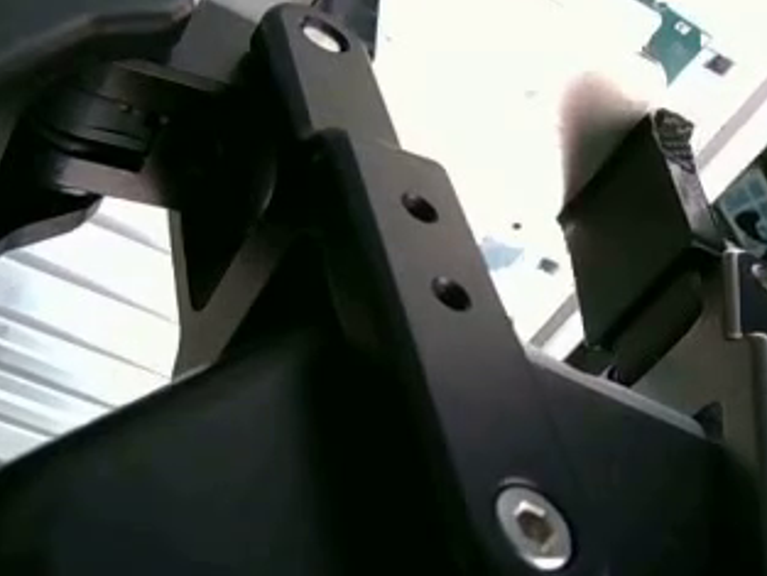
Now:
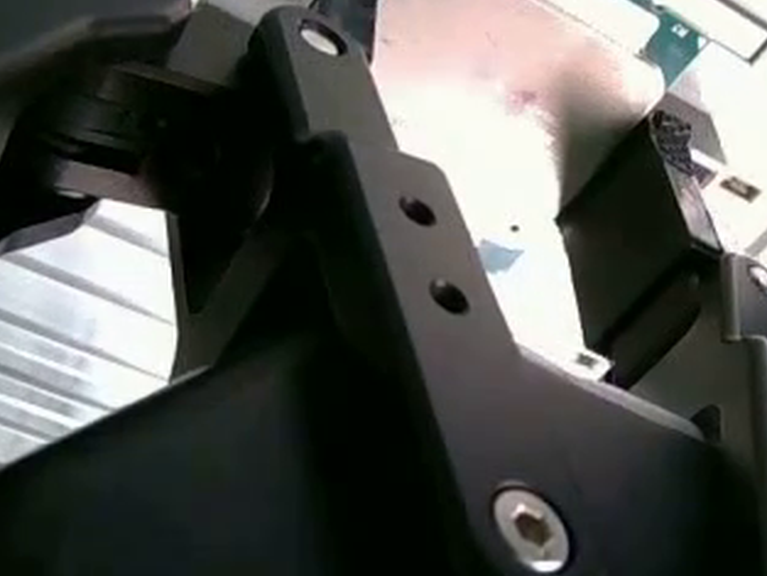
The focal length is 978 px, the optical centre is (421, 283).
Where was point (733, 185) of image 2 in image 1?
hidden
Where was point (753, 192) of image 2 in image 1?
hidden
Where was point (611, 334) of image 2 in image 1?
on the gripper
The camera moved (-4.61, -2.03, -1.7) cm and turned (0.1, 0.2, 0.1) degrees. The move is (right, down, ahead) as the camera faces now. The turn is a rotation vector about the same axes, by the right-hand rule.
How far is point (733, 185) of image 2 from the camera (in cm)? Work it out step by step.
Same point in image 1: hidden, so can't triangulate
Depth by eye ≈ 42.0 cm
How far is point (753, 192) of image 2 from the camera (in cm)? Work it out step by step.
Same point in image 1: hidden, so can't triangulate
Depth by eye ≈ 42.2 cm
